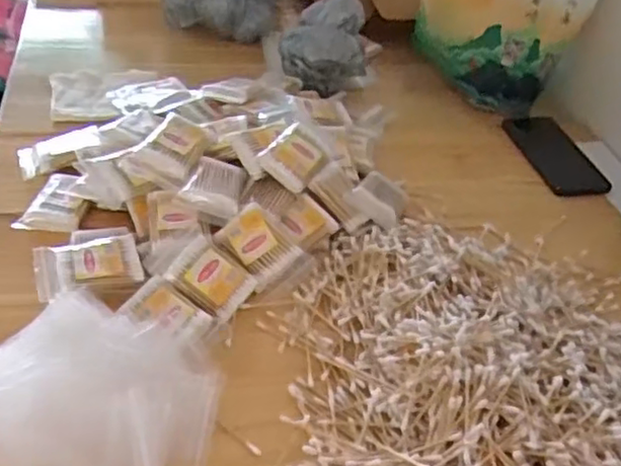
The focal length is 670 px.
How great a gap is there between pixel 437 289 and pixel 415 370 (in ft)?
0.329

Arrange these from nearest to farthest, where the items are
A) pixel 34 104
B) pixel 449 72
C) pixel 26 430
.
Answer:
pixel 26 430 → pixel 34 104 → pixel 449 72

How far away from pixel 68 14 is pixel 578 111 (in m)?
0.788

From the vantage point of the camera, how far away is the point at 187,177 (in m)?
0.642

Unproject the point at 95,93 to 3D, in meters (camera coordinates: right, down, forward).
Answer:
(-0.270, -0.175, 0.831)

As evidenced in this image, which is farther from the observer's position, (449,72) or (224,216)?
(449,72)

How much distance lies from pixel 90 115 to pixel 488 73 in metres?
0.504

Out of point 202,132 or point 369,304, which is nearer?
point 369,304

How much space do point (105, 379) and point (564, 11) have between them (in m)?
0.688

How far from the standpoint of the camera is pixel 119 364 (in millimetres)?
508

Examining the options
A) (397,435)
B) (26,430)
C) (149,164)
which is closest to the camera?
(26,430)

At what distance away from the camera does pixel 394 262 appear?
2.080 feet

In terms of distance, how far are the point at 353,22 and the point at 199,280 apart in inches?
16.82

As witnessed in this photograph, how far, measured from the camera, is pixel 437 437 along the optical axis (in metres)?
0.504

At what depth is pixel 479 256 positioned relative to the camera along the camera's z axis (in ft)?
2.055

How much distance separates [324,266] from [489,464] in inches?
9.26

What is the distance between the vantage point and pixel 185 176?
64.3 cm

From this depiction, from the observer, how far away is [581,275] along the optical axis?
0.665 meters

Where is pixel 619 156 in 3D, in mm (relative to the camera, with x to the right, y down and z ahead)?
(380, -94, 828)

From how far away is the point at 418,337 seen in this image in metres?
0.530

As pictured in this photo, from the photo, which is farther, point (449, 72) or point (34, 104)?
point (449, 72)

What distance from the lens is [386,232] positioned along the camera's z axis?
2.141ft

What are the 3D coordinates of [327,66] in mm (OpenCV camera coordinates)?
(22, -218, 871)
